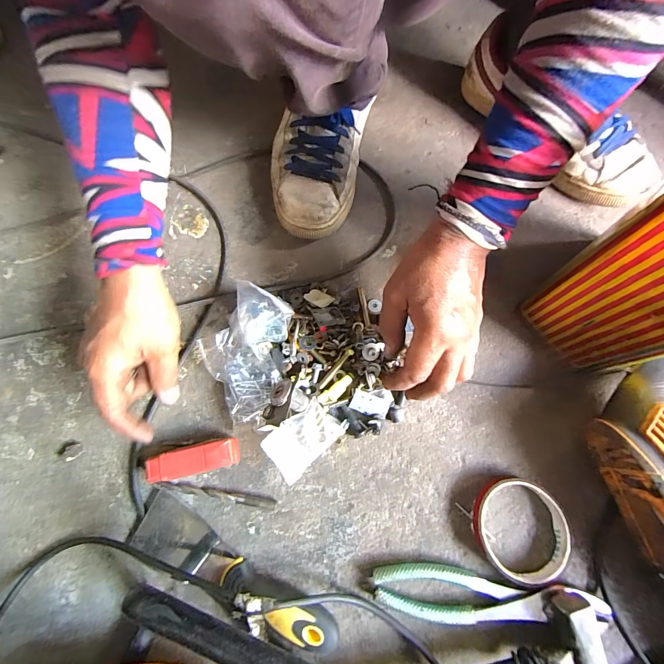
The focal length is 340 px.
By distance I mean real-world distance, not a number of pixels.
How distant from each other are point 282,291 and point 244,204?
140 millimetres

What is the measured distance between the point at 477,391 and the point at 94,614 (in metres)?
0.43

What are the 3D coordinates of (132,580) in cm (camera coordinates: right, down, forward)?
(-19.1, 23.8, 32.2)

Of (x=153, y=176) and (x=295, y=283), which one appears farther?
(x=295, y=283)

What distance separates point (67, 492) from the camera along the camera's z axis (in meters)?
0.35

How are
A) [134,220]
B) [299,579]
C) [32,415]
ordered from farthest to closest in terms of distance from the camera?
[32,415] > [299,579] > [134,220]

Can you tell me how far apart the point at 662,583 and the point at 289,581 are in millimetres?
317

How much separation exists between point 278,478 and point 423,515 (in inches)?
5.84

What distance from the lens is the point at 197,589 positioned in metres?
0.32

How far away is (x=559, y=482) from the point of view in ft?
1.10

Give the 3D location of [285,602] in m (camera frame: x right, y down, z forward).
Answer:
(-0.039, 0.225, 0.280)

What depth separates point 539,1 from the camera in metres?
0.20

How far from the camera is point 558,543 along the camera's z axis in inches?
12.35

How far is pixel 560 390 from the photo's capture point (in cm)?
36.2

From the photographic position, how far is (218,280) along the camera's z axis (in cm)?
40.6

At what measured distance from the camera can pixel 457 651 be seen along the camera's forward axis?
29.6cm

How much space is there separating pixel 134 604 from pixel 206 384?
0.630 feet

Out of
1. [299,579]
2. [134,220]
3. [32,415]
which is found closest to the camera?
[134,220]

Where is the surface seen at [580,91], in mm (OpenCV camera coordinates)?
(143, -139, 193)

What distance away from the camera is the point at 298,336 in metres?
0.37

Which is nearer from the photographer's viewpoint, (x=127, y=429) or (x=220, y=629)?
(x=220, y=629)

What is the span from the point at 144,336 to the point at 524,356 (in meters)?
0.38

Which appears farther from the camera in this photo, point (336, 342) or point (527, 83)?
point (336, 342)
